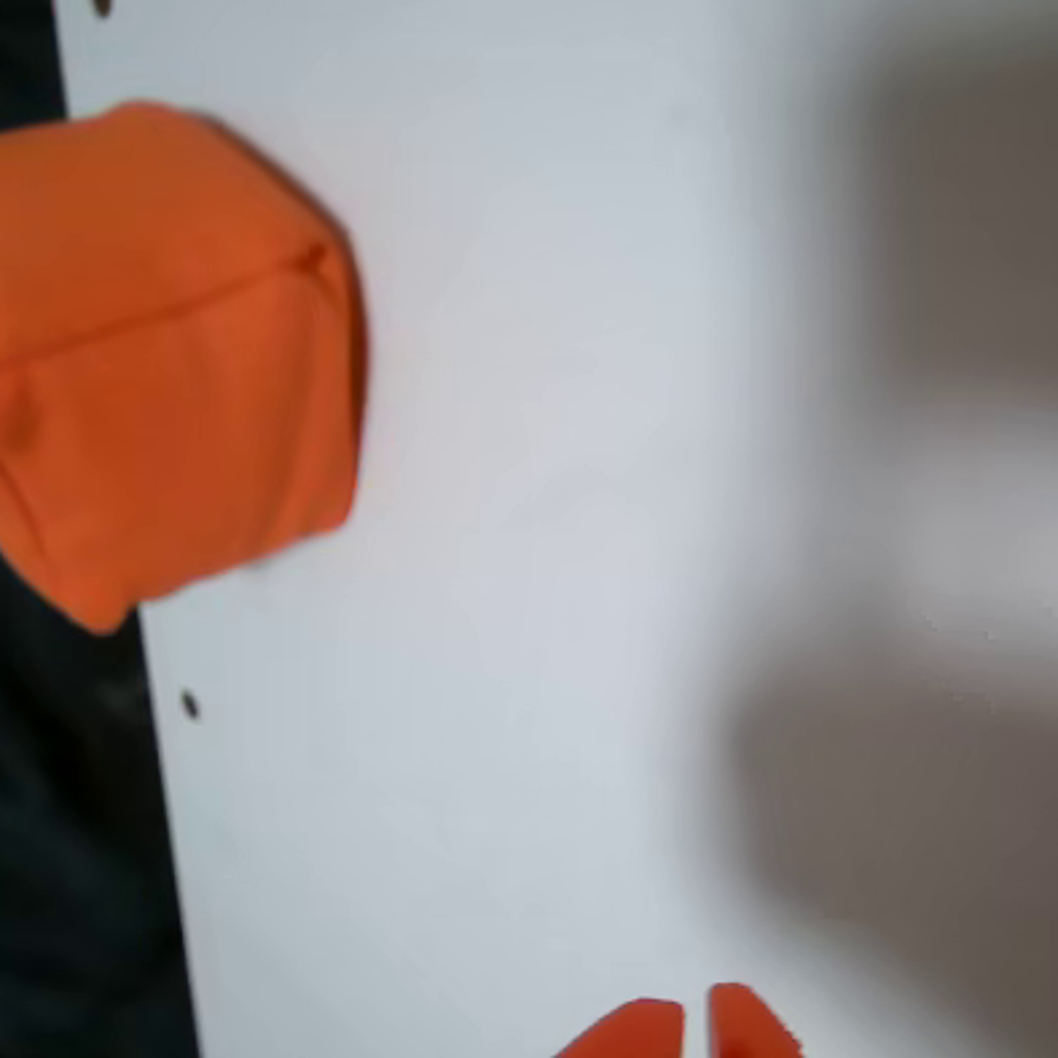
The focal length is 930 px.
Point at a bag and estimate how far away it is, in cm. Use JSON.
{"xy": [111, 342], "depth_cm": 12.5}
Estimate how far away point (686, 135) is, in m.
0.104
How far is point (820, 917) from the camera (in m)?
0.126
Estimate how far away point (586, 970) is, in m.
0.158
